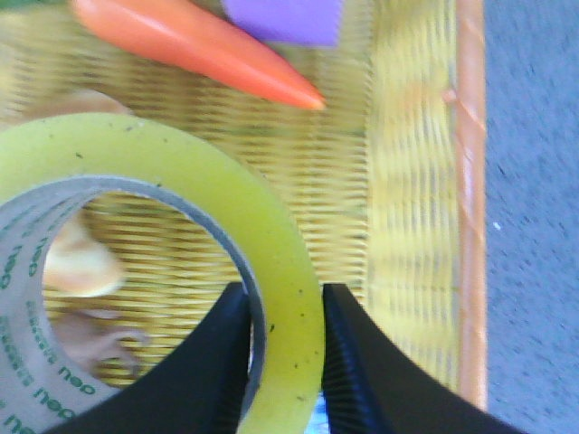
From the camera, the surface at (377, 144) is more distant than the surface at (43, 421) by 14.0 cm.
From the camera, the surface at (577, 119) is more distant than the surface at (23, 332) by 14.6 cm.
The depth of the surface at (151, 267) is 26.2 cm.
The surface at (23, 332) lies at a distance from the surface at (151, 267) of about 13.0 cm.
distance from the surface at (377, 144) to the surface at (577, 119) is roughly 12.9 cm
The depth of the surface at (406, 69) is 24.5 cm.
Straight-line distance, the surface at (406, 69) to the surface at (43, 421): 22.5 cm.
